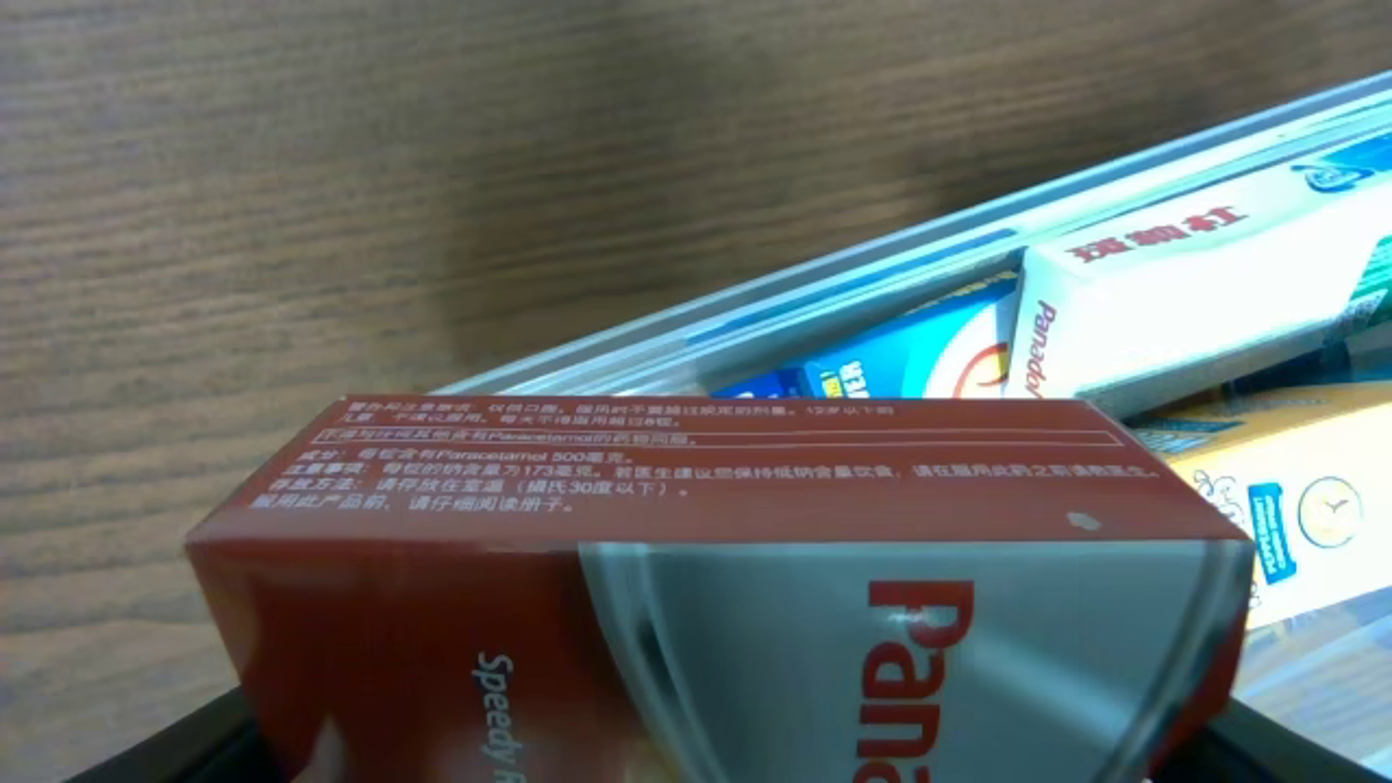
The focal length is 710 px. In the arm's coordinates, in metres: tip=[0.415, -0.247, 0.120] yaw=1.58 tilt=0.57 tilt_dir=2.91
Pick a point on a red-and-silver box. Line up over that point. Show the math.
Red-and-silver box: at (549, 588)
Where the gripper would land: (694, 643)
Offset right in the image ≈ -0.017 m
Offset up in the image ≈ 0.014 m
Image right, in the arm's axes = (cos(yaw), sin(yaw)) = (cos(1.58), sin(1.58)) = (-0.009, 1.000)
Image up, in the arm's axes = (-sin(yaw), cos(yaw)) = (-1.000, -0.009)
Move = offset right × image right + offset up × image up = -0.017 × (-0.009, 1.000) + 0.014 × (-1.000, -0.009) = (-0.014, -0.017) m
Goal = tip + move = (0.415, -0.247) + (-0.014, -0.017) = (0.401, -0.264) m
Length of the move = √((-0.014)² + (-0.017)²) = 0.022 m
Lined up to begin with (within 0.02 m)? 0.022 ≥ 0.02, so no
